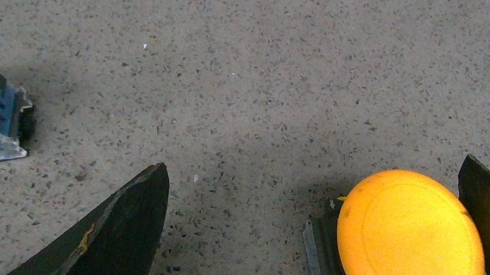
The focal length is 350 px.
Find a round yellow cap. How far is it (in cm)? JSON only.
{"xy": [410, 236], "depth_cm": 8.3}
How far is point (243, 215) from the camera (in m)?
0.154
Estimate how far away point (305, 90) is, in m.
0.195
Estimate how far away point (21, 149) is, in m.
0.151
